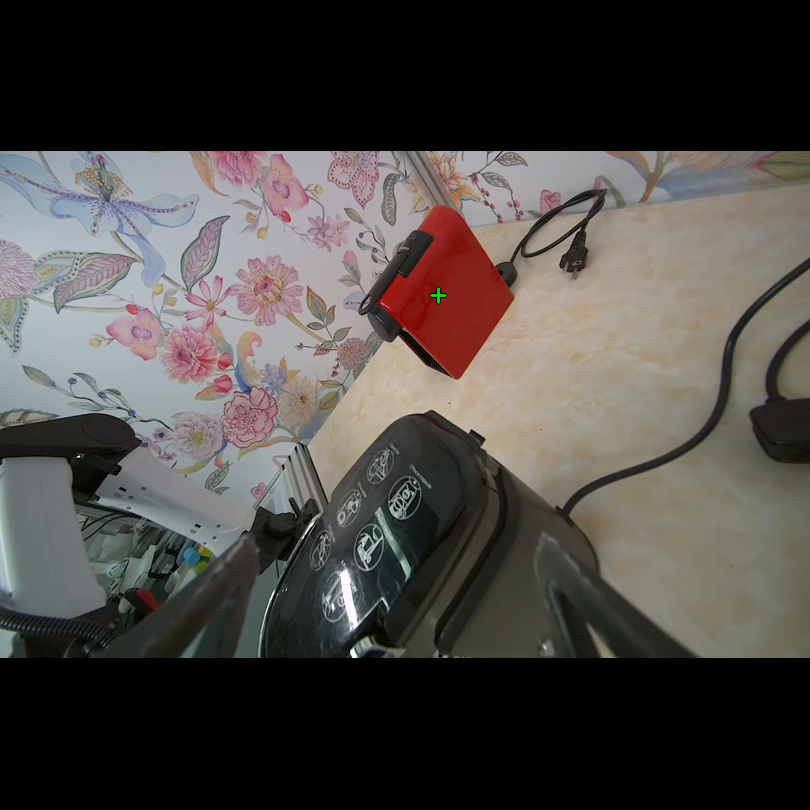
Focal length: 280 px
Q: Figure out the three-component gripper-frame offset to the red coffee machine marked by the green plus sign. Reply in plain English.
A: 6.5 cm right, 1.7 cm up and 41.0 cm forward, relative to the hand.
